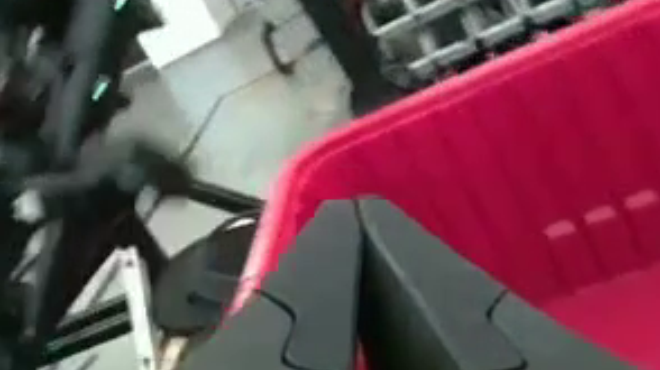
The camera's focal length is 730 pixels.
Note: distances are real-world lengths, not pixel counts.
Euclidean distance pixel (566, 200) to pixel (169, 339):
20.6 inches
Euclidean distance pixel (546, 285) to pixel (254, 328):
21.2 inches
Euclidean distance pixel (555, 198) to pixel (488, 254):
2.6 inches
pixel (23, 7) range from camera:
15.0 inches
distance from camera to pixel (546, 285):
22.7 inches
farther one between pixel (488, 254) and pixel (169, 339):
Pixel (169, 339)
measured depth of pixel (566, 200):
21.7 inches
